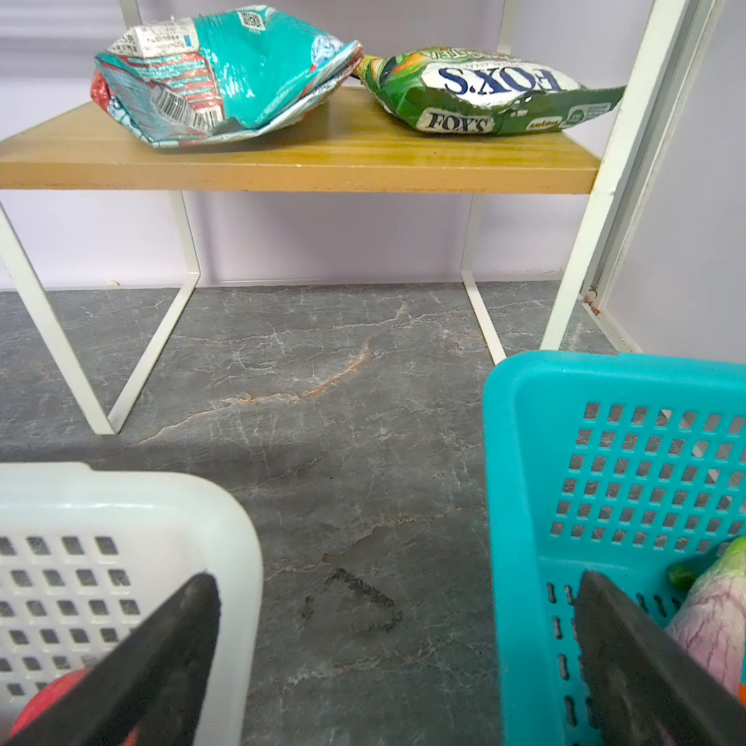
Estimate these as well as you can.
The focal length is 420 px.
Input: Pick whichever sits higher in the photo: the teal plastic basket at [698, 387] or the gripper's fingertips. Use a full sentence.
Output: The teal plastic basket at [698, 387] is higher in the photo.
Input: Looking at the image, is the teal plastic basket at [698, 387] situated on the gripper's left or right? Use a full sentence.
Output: Horizontally, the teal plastic basket at [698, 387] is offset from the gripper to the right.
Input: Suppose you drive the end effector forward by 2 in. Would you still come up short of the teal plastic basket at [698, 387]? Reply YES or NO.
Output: YES.
